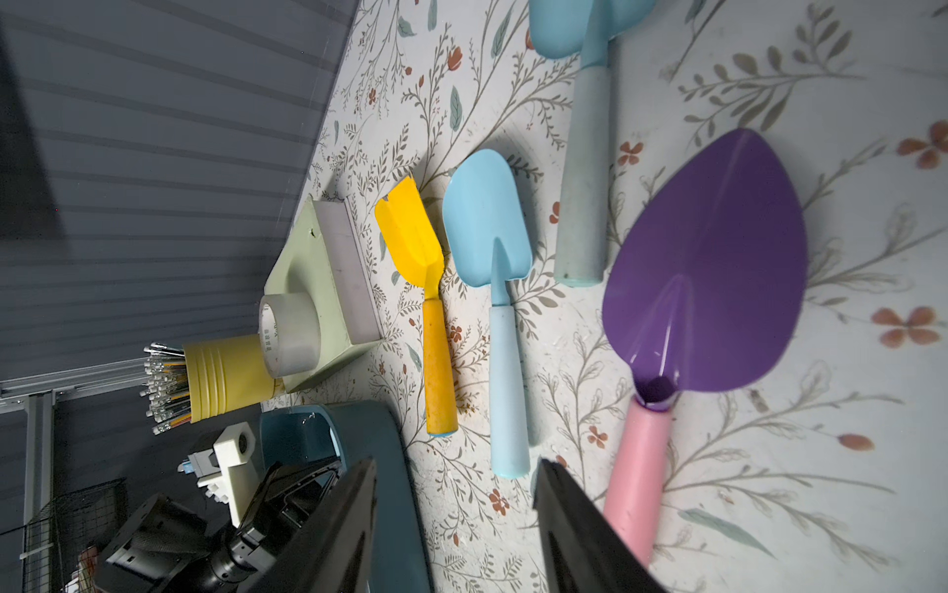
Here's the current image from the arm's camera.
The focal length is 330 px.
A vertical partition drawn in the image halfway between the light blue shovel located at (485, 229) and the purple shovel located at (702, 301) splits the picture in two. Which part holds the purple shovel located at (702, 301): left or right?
right

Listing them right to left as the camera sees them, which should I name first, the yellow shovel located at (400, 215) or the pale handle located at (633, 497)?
the pale handle

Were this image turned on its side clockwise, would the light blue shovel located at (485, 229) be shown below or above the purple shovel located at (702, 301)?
above

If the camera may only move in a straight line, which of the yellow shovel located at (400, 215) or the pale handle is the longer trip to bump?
the yellow shovel

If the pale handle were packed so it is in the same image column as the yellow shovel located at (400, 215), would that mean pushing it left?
yes

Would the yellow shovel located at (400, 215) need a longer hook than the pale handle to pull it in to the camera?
yes

